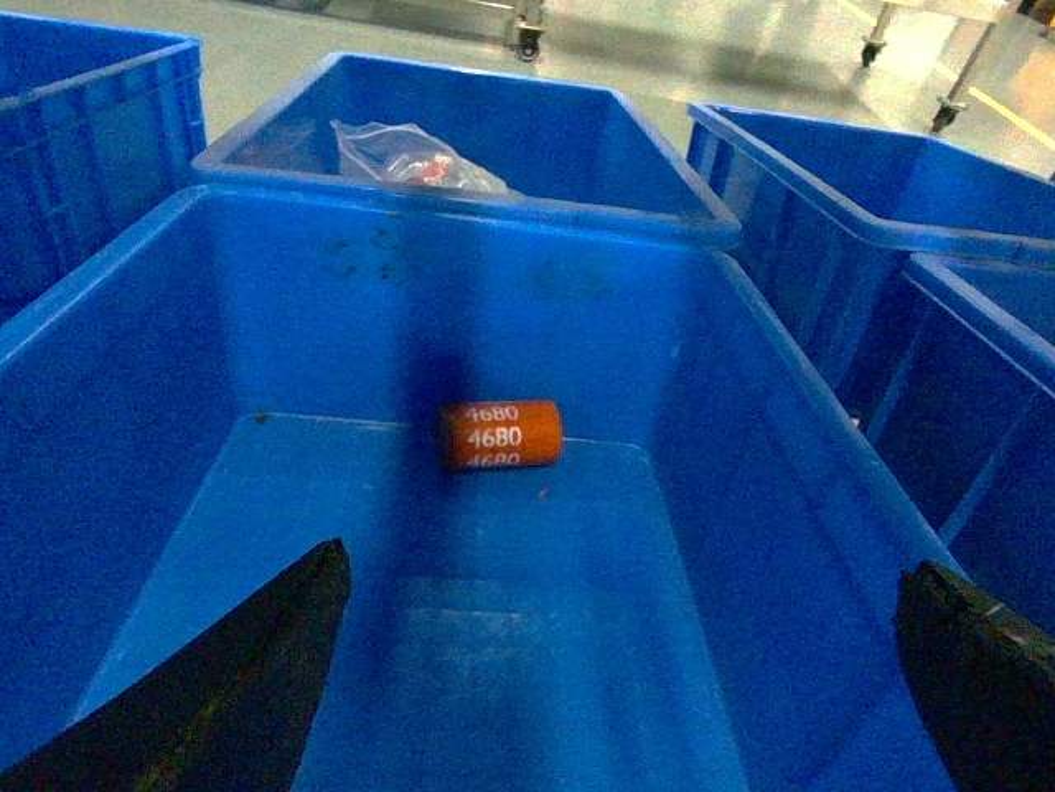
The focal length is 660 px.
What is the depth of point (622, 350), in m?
0.46
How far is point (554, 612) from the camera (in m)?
0.38
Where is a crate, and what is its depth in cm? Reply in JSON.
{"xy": [98, 378], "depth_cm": 28.3}
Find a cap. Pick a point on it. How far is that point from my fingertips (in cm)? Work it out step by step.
Where the fingertips would meet: at (598, 560), depth ≈ 10.1 cm
Cap: at (500, 438), depth ≈ 43.6 cm
Forward = object depth − fingertip depth = 43.6 − 10.1 = 33.5 cm
Right of the fingertips ≈ -3.5 cm
Down from the fingertips ≈ -0.5 cm
Distance = √(forward² + right² + down²) = √(33.5² + (-3.5)² + (-0.5)²) = 33.7 cm
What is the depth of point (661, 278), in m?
0.43
